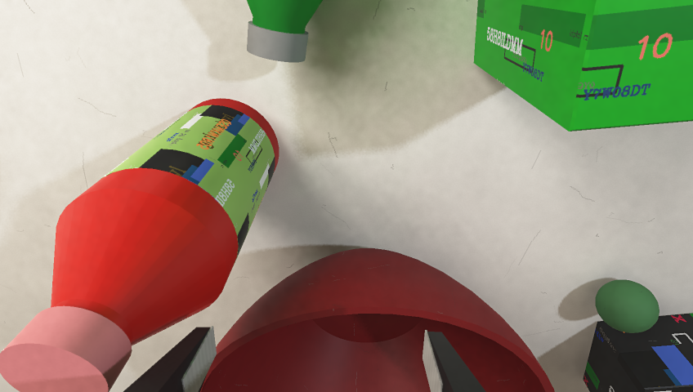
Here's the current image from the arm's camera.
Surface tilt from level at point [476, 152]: 0°
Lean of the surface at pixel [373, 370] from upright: 34°
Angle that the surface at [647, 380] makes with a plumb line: 0°
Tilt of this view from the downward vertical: 30°
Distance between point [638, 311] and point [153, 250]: 32 cm
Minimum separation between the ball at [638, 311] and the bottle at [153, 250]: 27 cm
